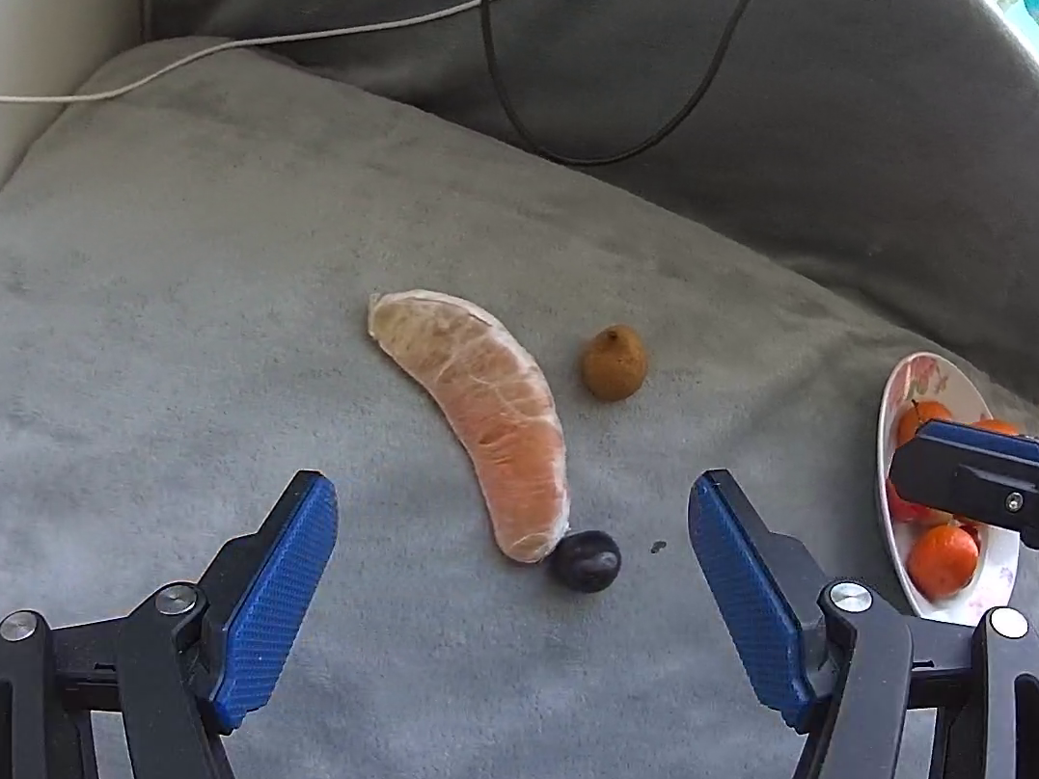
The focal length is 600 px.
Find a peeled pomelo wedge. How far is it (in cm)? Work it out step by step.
Location: (489, 389)
Endpoints: (418, 290), (564, 532)
Span in the image = √((564 − 418)² + (532 − 290)²) = 283 px
Physical span ≈ 10.0 cm
Distance from the camera = focal length × physical span / span in the image = 600 × 10.0 / 283 = 21.2 cm
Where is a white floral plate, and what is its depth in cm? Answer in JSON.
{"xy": [923, 375], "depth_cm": 29.8}
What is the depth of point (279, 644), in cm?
7.7
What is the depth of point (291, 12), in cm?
24.7
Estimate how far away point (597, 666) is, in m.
0.190
